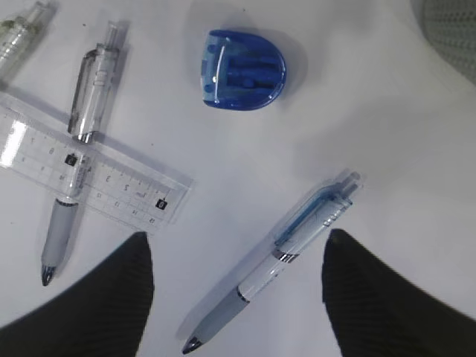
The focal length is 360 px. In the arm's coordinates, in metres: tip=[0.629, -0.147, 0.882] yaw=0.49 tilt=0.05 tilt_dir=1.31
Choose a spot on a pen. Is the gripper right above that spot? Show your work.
Pen: pixel (329, 202)
Spot straight below the gripper: (227, 149)
Offset right in the image ≈ 0.057 m
Offset up in the image ≈ -0.028 m
Image right, in the arm's axes = (cos(yaw), sin(yaw)) = (cos(0.49), sin(0.49)) = (0.882, 0.471)
Image up, in the arm's axes = (-sin(yaw), cos(yaw)) = (-0.471, 0.882)
Move = offset right · image right + offset up · image up = 0.057 · (0.882, 0.471) + (-0.028) · (-0.471, 0.882) = (0.063, 0.002) m
New position = tip + move = (0.629, -0.147) + (0.063, 0.002) = (0.692, -0.145) m
Length of the move = √(0.063² + 0.002²) = 0.063 m
Lined up (within 0.02 m)? 0.063 ≥ 0.02, so no
